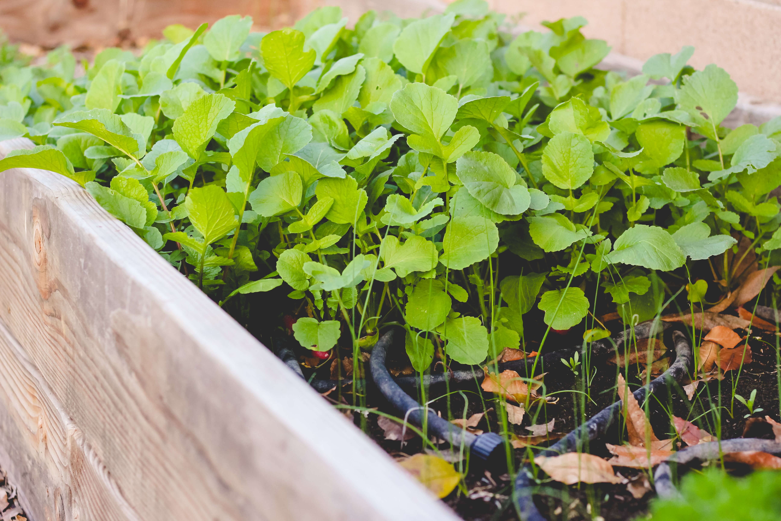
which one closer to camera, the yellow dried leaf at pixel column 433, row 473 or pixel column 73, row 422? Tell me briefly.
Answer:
The yellow dried leaf at pixel column 433, row 473.
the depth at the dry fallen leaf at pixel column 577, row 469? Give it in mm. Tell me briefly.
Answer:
675 mm from the camera.
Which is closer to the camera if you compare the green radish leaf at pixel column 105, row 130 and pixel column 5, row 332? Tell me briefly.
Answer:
Going with the green radish leaf at pixel column 105, row 130.
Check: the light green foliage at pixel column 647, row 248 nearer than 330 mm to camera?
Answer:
no
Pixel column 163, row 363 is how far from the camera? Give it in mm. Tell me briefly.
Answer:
Around 635 mm.
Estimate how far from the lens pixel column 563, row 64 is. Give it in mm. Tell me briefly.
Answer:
Estimated at 1097 mm.
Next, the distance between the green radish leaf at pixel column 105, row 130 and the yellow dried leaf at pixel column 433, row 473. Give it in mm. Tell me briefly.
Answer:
That's roughly 404 mm.
